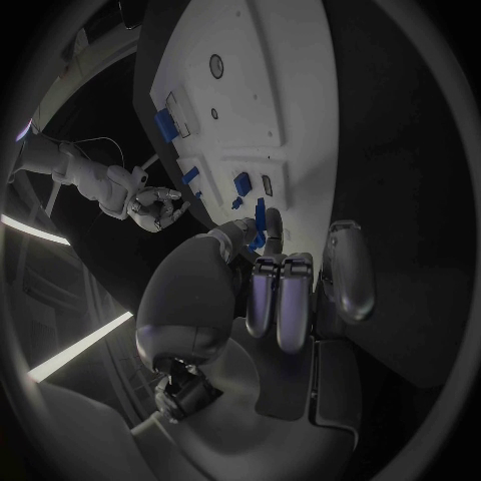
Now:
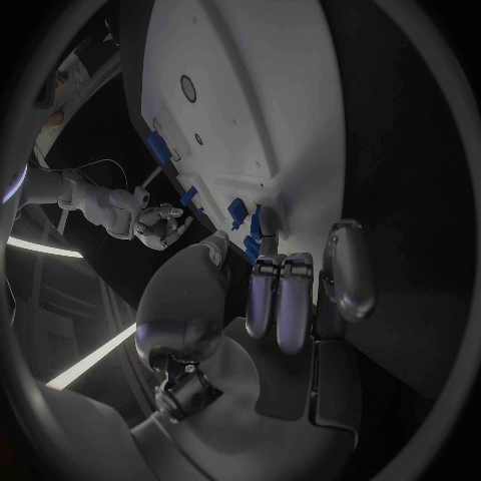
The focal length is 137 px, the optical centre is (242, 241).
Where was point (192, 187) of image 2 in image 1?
[194, 168]
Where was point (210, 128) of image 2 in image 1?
[230, 103]
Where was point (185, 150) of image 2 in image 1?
[195, 128]
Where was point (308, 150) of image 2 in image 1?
[312, 124]
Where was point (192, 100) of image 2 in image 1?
[218, 77]
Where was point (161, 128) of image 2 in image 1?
[176, 103]
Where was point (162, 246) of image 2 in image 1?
[157, 228]
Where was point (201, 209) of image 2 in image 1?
[199, 194]
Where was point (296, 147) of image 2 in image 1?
[302, 121]
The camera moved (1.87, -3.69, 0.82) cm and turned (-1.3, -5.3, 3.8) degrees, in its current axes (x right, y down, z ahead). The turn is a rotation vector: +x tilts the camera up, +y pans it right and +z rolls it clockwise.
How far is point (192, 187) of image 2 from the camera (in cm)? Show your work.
Same point in image 1: (194, 168)
Lens distortion: too large to triangulate
Estimated depth ~ 26.7 cm
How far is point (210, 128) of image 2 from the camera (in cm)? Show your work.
Same point in image 1: (230, 103)
Lens distortion: too large to triangulate
Estimated depth ~ 10.6 cm
